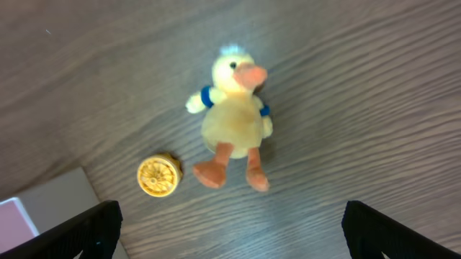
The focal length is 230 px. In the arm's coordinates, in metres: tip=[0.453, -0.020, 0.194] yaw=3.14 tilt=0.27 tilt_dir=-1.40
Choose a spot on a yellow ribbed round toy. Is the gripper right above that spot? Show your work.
Yellow ribbed round toy: pixel (159, 171)
Where the gripper would land: (235, 143)
Gap right in the picture: about -0.093 m
Gap up in the picture: about -0.048 m
Picture right, in the arm's axes = (cos(yaw), sin(yaw)) = (cos(3.14), sin(3.14)) = (-1.000, 0.002)
Picture up, in the arm's axes = (-sin(yaw), cos(yaw)) = (-0.002, -1.000)
Move = gap right * picture right + gap up * picture up = -0.093 * (-1.000, 0.002) + (-0.048) * (-0.002, -1.000) = (0.093, 0.048) m
Target = tip + move = (0.453, -0.020) + (0.093, 0.048) = (0.546, 0.028) m
Distance to move = sqrt(0.093^2 + 0.048^2) = 0.105 m
Lined up (within 0.02 m)? 0.105 >= 0.02, so no
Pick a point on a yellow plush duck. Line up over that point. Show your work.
Yellow plush duck: pixel (238, 123)
Where the gripper would land: (235, 143)
Gap right in the picture: about 0.002 m
Gap up in the picture: about 0.019 m
Picture right, in the arm's axes = (cos(yaw), sin(yaw)) = (cos(3.14), sin(3.14)) = (-1.000, 0.002)
Picture up, in the arm's axes = (-sin(yaw), cos(yaw)) = (-0.002, -1.000)
Move = gap right * picture right + gap up * picture up = 0.002 * (-1.000, 0.002) + 0.019 * (-0.002, -1.000) = (-0.002, -0.019) m
Target = tip + move = (0.453, -0.020) + (-0.002, -0.019) = (0.451, -0.039) m
Distance to move = sqrt((-0.002)^2 + (-0.019)^2) = 0.019 m
Lined up already (within 0.02 m)? 0.019 < 0.02, so yes
